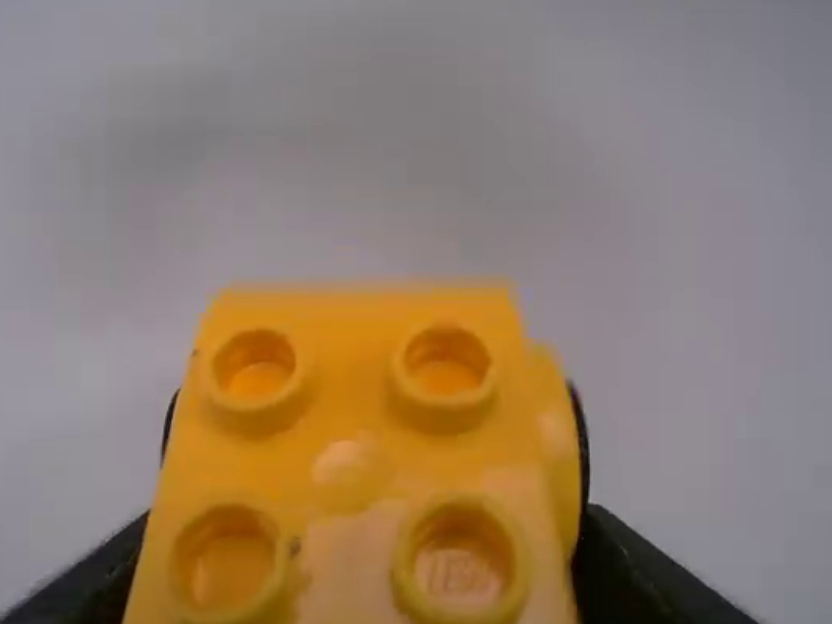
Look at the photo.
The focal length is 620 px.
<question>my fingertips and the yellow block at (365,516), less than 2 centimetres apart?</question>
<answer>No</answer>
